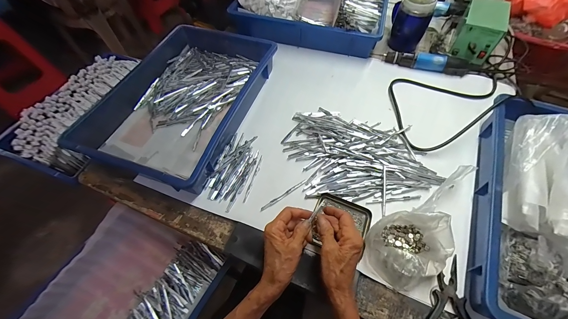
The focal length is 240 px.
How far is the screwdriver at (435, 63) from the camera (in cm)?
63.7
